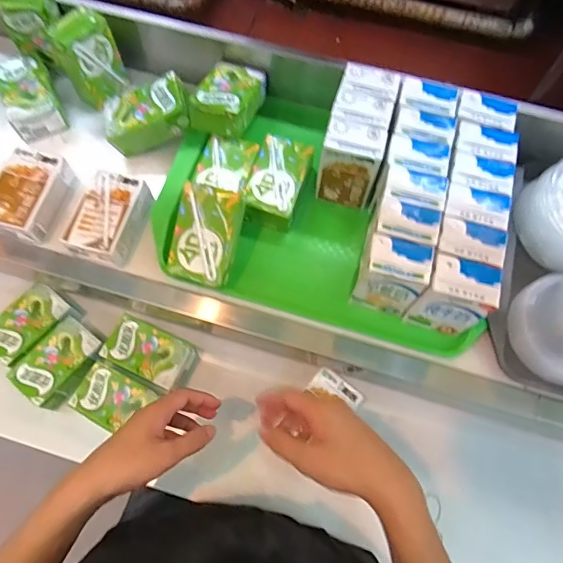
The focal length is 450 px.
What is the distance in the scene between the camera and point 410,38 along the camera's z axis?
6.133ft

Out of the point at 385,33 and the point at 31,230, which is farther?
the point at 385,33

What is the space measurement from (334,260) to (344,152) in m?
0.136

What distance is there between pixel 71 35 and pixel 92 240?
0.258 meters

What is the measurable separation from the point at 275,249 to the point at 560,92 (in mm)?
1530

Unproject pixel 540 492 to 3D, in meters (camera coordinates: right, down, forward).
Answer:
(0.345, 0.281, 0.594)

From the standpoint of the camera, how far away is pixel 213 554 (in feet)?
1.073

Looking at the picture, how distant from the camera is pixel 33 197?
0.538 m

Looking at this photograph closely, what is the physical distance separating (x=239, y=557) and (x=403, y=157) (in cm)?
40.5

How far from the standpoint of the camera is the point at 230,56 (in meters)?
0.595

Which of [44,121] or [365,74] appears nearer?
[365,74]

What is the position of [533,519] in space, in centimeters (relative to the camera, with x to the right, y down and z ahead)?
(33.0, 31.2, 58.4)

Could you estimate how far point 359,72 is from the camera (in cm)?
52.6

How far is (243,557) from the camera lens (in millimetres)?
336

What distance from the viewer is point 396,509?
35.0 cm

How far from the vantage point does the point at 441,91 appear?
51.3 centimetres

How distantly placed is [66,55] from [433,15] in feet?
5.195

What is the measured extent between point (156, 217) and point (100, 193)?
0.072m

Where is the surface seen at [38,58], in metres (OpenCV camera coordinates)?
(-0.342, -0.315, 0.629)

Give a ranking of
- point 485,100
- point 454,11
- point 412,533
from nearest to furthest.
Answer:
point 412,533 → point 485,100 → point 454,11

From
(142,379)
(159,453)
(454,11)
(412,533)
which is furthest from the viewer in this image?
(454,11)

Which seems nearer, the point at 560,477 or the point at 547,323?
the point at 547,323

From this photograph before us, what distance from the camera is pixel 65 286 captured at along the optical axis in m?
0.622
